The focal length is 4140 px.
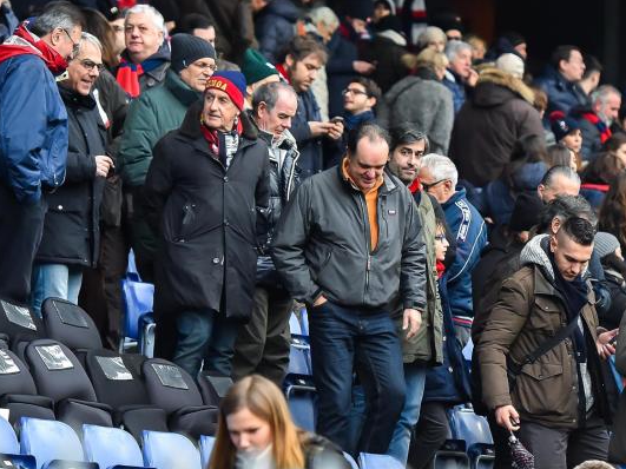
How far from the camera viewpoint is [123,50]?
2256cm

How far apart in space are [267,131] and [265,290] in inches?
47.5

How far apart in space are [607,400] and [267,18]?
1024 centimetres

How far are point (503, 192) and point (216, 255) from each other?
484cm

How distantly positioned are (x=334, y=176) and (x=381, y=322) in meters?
0.68

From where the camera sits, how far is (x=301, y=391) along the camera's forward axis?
19.5m

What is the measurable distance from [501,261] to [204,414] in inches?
104

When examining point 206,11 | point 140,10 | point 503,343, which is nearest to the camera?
point 503,343

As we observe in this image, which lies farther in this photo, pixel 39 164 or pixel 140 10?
pixel 140 10

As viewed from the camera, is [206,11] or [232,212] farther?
[206,11]

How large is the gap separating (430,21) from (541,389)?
51.8 feet

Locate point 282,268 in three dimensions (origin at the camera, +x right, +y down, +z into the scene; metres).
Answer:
(-0.13, 0.14, 17.26)

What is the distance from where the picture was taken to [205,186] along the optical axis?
17.8m

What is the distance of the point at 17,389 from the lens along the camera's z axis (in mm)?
16024

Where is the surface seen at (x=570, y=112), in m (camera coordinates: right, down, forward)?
(1.75, -0.83, 28.14)

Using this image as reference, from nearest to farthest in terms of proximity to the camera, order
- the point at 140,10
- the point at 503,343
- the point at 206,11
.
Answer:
the point at 503,343 < the point at 140,10 < the point at 206,11

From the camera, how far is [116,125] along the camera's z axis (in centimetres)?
2031

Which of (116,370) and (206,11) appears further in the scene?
(206,11)

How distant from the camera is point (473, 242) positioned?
65.1ft

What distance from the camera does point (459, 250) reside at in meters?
19.6

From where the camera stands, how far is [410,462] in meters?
18.8

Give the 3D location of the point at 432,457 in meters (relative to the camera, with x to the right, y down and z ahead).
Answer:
(0.54, 1.02, 18.89)

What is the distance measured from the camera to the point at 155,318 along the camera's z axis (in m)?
18.1
